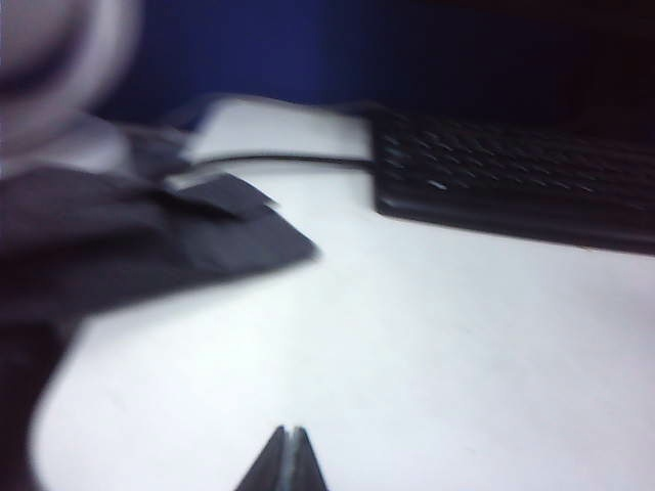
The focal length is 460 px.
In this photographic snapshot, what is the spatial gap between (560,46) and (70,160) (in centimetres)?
47.3

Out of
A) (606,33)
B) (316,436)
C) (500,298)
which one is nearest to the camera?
(316,436)

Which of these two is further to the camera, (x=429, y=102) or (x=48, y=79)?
(x=429, y=102)

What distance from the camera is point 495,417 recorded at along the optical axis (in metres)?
0.198

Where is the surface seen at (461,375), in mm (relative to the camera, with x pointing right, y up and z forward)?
(58, -60, 216)

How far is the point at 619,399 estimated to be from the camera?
0.699 ft

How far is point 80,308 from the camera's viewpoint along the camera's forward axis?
0.673 ft

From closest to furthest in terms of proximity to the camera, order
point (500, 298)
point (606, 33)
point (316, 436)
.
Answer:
point (316, 436) → point (500, 298) → point (606, 33)

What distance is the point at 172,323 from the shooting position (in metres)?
0.224

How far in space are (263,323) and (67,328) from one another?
0.086m

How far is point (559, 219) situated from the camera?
12.89 inches

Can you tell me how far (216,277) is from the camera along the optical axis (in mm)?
243

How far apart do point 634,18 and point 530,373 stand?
339mm

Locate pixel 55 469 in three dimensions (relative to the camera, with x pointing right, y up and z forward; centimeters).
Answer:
(-9.8, -7.8, 16.3)

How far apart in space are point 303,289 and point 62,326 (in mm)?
114

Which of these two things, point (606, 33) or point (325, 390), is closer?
point (325, 390)

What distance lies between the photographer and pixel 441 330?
0.239m

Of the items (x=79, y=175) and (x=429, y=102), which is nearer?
(x=79, y=175)

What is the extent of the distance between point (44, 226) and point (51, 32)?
6.90 inches

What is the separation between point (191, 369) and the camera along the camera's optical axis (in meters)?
0.204

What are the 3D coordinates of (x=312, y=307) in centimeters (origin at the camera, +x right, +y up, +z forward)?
(-1.2, -3.2, 24.5)

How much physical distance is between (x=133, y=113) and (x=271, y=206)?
301mm

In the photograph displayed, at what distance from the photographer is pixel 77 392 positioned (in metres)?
0.189
